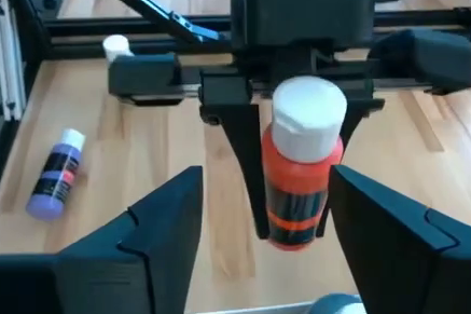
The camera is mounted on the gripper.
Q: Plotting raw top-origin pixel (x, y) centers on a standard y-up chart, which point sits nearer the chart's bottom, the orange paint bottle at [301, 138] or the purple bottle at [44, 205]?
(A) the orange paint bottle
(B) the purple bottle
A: A
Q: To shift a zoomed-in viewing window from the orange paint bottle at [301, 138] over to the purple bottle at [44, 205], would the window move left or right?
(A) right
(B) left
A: B
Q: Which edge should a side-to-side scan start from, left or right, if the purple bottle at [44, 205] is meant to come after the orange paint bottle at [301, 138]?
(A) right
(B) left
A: A
